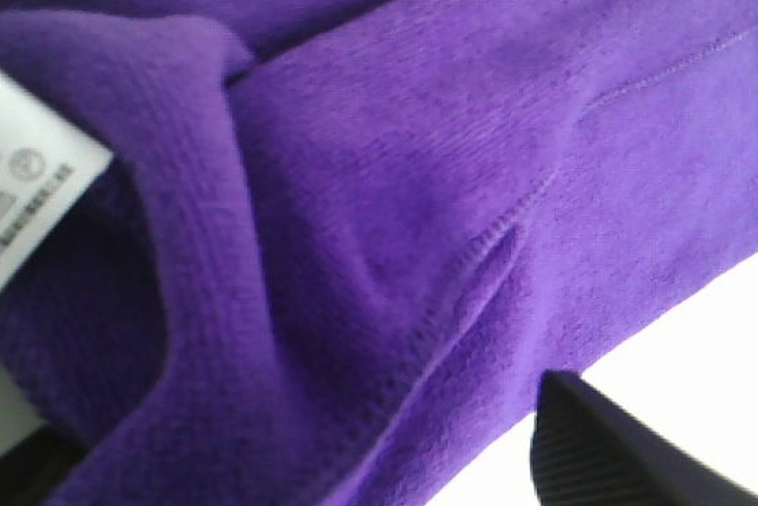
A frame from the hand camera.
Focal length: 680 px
- What translation, sideways and vertical only, points the jaws at the towel near (x=423, y=191)?
- 0.6 inches to the right; 1.5 inches up
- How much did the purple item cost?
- Can't tell from the photo.
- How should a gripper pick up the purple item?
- Pinch a raised fold firmly and lift slowly, since it is limp and will hang down.
- How far past the fingertips, in the pointing direction, is the towel near (x=423, y=191)?
- 0.7 inches
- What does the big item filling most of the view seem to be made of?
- It seems to be made of a soft, fuzzy fabric, like terry or fleece.
